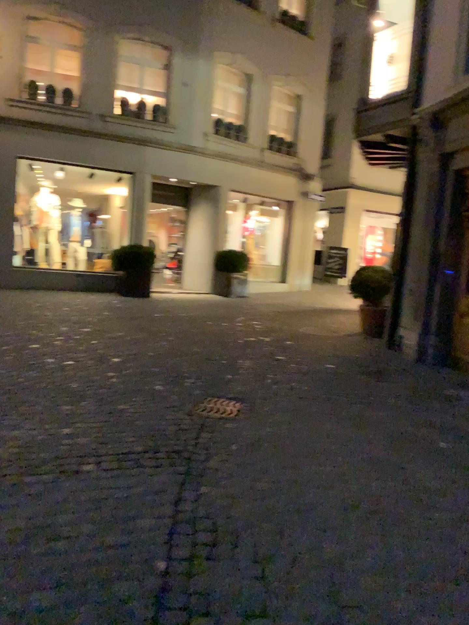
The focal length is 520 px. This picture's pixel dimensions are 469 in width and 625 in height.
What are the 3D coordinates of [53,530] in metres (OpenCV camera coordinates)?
(-0.80, 1.00, 2.31)

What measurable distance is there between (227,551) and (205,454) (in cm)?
109

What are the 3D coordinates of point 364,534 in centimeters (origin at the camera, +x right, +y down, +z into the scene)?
(62, 110, 248)

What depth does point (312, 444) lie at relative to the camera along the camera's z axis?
3.62 meters

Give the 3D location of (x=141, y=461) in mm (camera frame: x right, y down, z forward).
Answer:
(-557, 945, 3143)

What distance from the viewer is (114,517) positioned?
2477mm

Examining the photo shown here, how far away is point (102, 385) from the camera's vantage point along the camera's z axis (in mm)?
4586

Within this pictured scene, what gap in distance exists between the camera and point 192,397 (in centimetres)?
456

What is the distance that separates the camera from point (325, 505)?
9.02ft

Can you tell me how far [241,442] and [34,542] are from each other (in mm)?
1670

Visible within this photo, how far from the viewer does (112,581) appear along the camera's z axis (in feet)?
6.64

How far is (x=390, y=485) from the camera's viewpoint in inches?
119

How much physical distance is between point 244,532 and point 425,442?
1881mm

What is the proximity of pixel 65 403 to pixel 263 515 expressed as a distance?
2.04 m

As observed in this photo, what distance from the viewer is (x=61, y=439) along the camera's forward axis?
333 cm

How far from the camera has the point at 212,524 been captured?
2.50m
